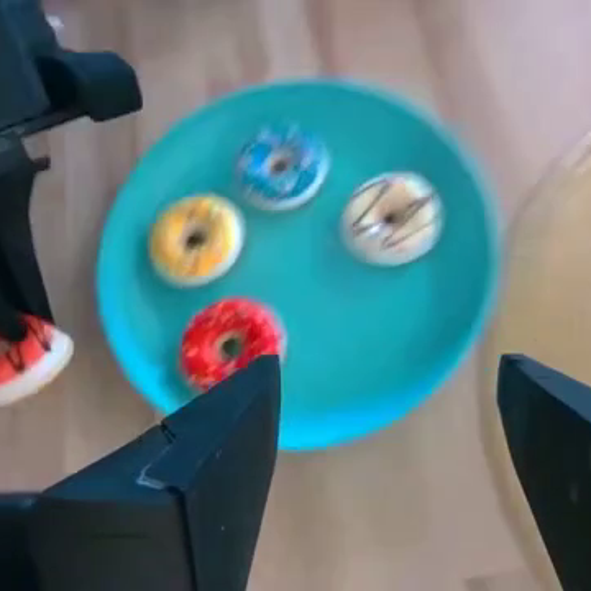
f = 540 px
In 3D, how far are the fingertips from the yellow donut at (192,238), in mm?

199

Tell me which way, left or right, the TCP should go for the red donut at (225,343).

left

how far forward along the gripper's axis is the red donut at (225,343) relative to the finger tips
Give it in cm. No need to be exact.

14

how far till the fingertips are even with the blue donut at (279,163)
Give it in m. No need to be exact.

0.20

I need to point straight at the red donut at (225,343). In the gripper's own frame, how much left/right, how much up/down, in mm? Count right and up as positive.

(-71, -56)

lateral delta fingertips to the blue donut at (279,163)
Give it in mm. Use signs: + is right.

-50

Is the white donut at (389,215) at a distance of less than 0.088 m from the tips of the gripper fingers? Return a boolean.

false

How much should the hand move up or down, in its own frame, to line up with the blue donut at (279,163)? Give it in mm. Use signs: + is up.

22

